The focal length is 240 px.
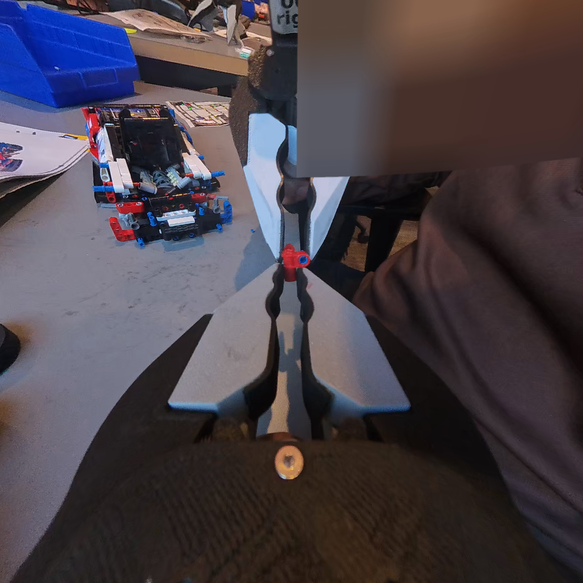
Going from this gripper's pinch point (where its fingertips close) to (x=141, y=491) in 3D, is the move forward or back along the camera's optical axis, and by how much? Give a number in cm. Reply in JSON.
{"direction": "back", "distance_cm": 10.7}

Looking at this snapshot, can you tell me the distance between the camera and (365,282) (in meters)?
0.329

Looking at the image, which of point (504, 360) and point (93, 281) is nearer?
point (504, 360)

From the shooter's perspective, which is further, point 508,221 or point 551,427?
point 508,221

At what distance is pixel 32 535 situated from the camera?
0.114 meters

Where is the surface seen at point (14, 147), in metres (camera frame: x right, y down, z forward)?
(-0.376, -0.195, 0.332)

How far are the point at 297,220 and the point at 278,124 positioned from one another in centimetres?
15.7

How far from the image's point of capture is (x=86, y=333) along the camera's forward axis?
0.181 metres

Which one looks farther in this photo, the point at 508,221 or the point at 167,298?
the point at 167,298

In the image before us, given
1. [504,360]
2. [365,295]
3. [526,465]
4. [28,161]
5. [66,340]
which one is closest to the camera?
[526,465]

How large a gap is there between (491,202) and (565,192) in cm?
4.3

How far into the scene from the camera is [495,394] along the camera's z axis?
0.150 meters

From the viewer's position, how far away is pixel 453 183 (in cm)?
23.5

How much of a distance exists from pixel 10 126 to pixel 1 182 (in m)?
0.212

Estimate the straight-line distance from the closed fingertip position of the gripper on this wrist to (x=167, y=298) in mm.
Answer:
125

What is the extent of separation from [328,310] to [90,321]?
7.58 inches

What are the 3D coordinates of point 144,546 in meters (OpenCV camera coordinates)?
(-0.024, 0.041, 0.040)

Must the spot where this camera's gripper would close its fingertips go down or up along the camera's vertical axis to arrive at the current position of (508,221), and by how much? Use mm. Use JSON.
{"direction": "up", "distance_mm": 34}

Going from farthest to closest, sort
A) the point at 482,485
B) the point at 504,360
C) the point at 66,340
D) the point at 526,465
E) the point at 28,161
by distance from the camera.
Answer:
the point at 28,161 → the point at 66,340 → the point at 504,360 → the point at 526,465 → the point at 482,485

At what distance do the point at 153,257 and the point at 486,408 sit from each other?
291 mm

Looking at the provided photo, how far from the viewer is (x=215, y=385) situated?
0.069 metres

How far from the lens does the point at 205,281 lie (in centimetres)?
23.1

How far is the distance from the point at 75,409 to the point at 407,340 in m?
0.235

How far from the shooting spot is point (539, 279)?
15.0cm

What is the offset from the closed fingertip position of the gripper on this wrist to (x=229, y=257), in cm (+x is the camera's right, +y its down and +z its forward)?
(-6.4, -2.0, 10.4)

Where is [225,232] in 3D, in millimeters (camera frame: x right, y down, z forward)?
(-76, -68, 282)

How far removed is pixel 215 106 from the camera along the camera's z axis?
570 mm
